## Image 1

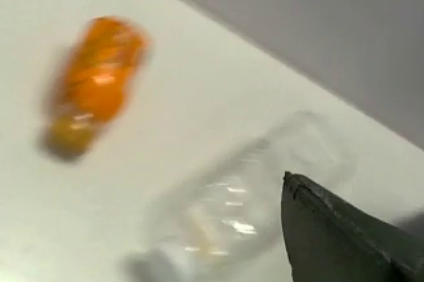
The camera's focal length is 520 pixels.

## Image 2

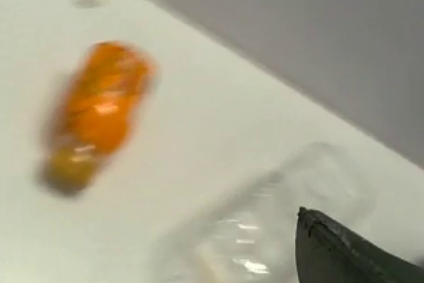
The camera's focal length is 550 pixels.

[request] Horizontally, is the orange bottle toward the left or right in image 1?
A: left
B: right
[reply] A
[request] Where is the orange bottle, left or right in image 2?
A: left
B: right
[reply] A
